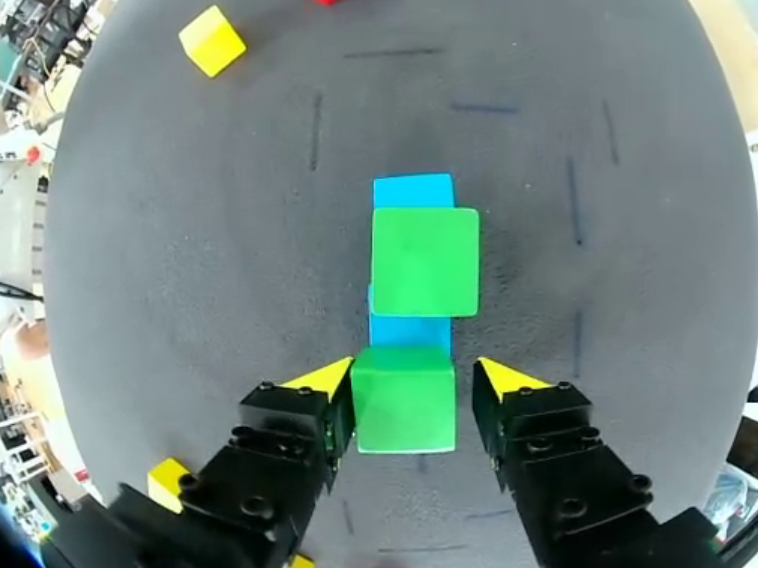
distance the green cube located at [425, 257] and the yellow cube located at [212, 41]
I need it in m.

Roughly 0.18 m.

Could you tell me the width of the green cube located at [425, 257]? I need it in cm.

Roughly 3 cm.

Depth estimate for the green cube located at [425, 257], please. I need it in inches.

Roughly 3 in.

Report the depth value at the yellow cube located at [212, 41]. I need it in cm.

Roughly 12 cm.

